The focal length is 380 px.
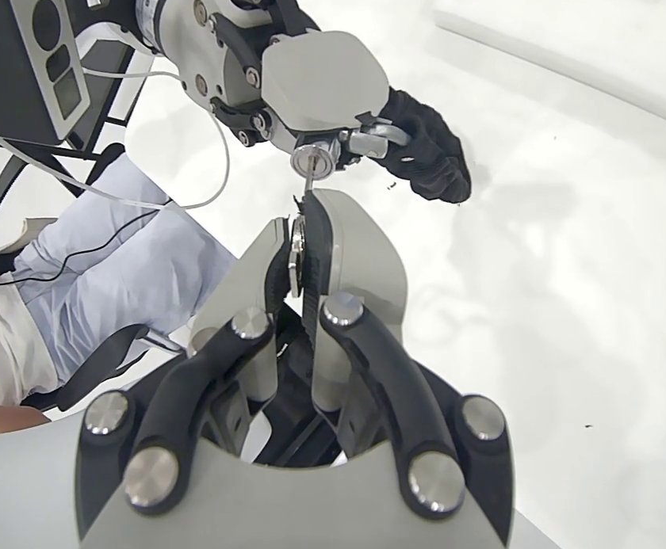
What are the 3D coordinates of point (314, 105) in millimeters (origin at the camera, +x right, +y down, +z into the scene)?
(-8, -65, 139)

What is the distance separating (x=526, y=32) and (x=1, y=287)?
0.99 metres

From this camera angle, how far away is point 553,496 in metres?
0.42

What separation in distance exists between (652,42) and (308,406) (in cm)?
85.9

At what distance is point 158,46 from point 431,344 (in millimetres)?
395

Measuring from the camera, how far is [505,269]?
1.347 ft

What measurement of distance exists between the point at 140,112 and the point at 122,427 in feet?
2.27

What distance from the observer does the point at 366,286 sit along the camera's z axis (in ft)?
0.33

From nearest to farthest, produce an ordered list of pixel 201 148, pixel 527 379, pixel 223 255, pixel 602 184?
pixel 602 184, pixel 527 379, pixel 201 148, pixel 223 255

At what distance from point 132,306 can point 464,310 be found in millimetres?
625

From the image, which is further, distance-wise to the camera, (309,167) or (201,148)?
(201,148)

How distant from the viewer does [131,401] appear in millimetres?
75

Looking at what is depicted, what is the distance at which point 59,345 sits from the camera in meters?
0.74

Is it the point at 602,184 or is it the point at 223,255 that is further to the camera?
the point at 223,255

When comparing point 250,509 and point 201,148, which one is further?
point 201,148

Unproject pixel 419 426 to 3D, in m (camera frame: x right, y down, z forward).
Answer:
(0.014, 0.026, 0.070)

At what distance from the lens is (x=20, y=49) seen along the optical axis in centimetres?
11.1

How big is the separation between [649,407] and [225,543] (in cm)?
45.2

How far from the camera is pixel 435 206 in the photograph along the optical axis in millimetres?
432

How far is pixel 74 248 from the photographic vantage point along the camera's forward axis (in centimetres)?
76.9

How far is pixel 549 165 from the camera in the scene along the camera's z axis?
0.38m

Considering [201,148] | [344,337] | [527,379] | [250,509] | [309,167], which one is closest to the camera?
[250,509]

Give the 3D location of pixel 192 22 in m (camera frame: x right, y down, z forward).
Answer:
(-0.071, -0.125, 0.167)
